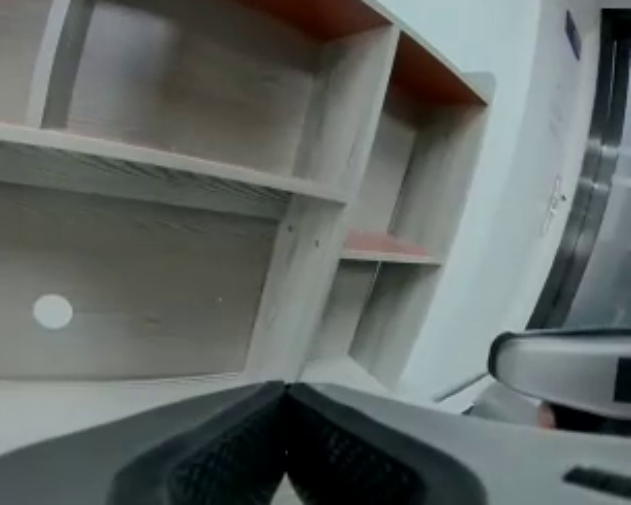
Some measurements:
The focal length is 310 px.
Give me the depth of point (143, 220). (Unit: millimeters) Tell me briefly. In this image, the depth of point (143, 220) is roughly 354 millimeters.
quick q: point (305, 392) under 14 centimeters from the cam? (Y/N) Y
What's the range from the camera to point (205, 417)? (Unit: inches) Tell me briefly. The z-distance from the camera to point (205, 417) is 2.9 inches.
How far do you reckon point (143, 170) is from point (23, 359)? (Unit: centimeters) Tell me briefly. The Euclidean distance from point (143, 170) to point (23, 359) measures 31.3 centimeters.
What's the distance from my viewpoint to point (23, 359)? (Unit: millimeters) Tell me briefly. From where the picture was taken, point (23, 359) is about 310 millimeters away.
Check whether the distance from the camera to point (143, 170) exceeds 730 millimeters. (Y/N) N
